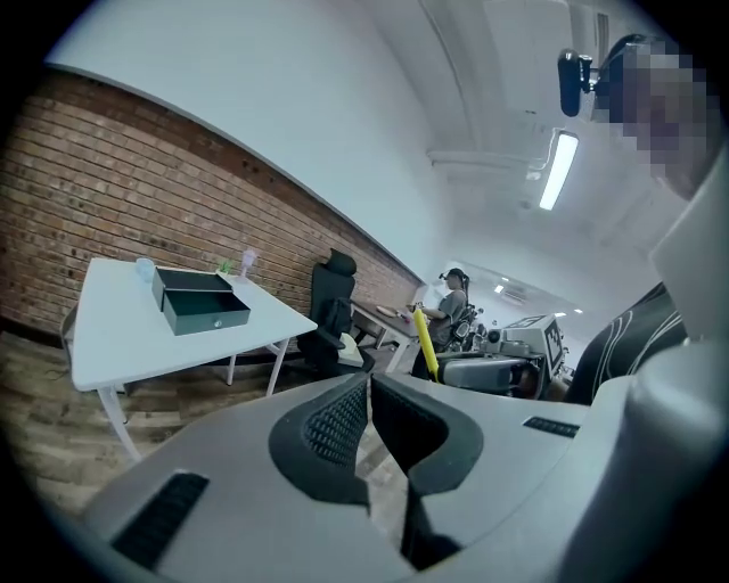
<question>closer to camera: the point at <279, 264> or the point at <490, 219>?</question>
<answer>point at <279, 264></answer>
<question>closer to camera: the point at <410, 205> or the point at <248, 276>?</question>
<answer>point at <248, 276></answer>
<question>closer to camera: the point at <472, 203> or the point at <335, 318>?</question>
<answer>point at <335, 318></answer>
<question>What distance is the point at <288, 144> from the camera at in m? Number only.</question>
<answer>0.75</answer>
